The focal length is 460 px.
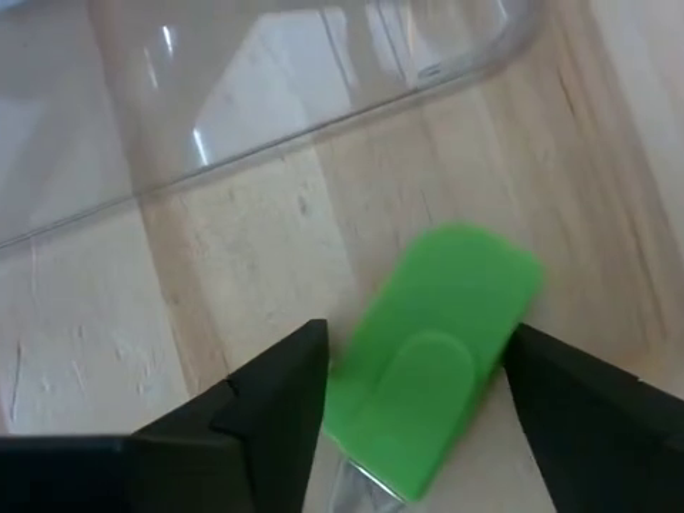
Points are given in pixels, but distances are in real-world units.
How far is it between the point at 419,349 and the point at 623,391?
0.040 m

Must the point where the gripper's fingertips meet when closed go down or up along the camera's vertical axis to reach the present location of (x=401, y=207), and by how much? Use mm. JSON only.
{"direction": "up", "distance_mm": 31}

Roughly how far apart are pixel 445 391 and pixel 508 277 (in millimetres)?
28

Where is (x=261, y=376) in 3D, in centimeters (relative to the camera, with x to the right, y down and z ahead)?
(-1.3, 2.0, 7.7)

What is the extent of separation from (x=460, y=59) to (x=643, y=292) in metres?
0.068

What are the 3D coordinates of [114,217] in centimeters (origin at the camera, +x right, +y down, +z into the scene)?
(-5.2, -0.9, 10.9)

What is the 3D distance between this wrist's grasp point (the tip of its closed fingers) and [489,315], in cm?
2.0

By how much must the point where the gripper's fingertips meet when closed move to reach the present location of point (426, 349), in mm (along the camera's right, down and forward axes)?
(0, 0, -12)

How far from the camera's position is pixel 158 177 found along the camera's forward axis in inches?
4.28

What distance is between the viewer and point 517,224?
0.102 metres

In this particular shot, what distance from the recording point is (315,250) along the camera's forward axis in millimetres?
105

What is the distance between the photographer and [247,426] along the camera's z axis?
0.202 ft

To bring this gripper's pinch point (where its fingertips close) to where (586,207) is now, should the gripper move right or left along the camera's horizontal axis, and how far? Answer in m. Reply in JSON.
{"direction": "right", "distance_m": 0.037}

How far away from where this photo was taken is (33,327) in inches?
4.31

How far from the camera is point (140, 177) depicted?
10.9cm

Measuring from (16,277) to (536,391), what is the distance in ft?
0.383

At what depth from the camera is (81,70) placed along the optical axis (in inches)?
4.39

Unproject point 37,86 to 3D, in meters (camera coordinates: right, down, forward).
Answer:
(-0.071, -0.040, 0.112)

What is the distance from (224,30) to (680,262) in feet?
0.386

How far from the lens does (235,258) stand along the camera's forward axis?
0.106 metres

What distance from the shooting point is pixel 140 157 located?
10.9cm

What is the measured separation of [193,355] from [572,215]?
0.091 metres
